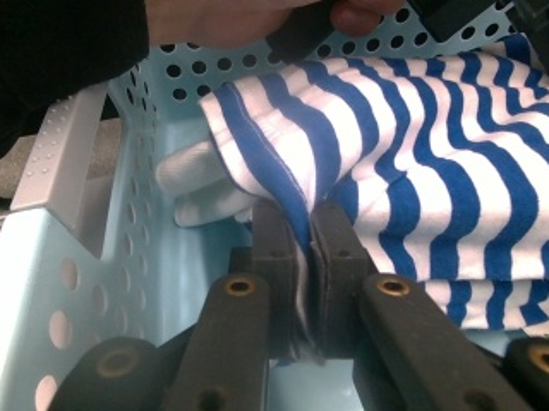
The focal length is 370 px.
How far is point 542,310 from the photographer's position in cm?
16.4

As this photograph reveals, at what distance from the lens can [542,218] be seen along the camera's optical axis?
13.7cm

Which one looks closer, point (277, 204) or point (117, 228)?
point (277, 204)

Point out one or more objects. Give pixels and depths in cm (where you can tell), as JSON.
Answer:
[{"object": "striped cloth", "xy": [446, 163], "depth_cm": 14.4}, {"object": "white garment", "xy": [198, 184]}]

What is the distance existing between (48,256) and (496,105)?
0.181m

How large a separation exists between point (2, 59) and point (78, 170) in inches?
1.49

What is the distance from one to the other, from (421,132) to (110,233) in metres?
0.127

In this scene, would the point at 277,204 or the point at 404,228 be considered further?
the point at 404,228

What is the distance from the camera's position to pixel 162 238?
188 mm

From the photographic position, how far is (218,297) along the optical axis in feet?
0.220

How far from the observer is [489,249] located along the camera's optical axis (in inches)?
5.29

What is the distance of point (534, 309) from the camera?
6.45 inches

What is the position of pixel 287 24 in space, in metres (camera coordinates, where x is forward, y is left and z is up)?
(0.169, -0.006, 0.082)

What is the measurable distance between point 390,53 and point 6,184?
134.8 cm

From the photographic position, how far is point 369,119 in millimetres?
125

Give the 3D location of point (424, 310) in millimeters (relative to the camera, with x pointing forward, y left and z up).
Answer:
(65, -26, -18)

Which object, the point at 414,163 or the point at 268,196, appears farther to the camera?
the point at 414,163

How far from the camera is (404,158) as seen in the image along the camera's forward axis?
149 millimetres
